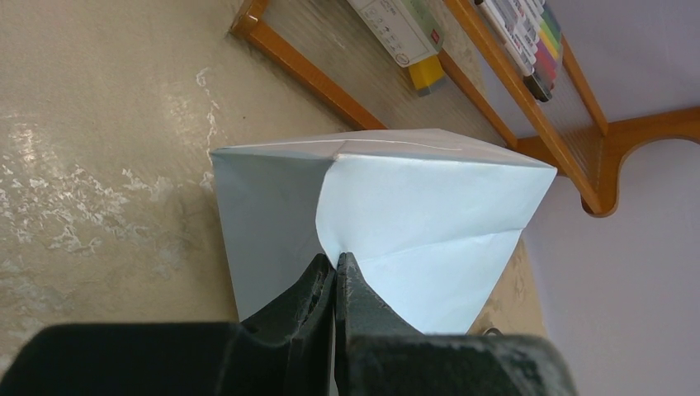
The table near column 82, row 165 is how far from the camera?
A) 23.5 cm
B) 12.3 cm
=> A
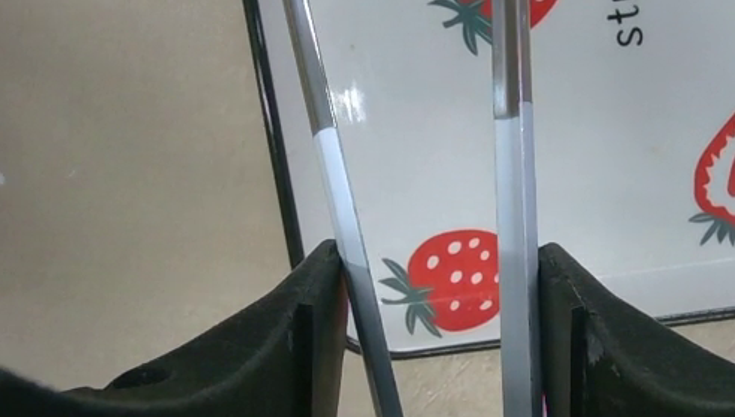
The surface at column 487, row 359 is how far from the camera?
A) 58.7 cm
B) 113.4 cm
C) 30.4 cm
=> C
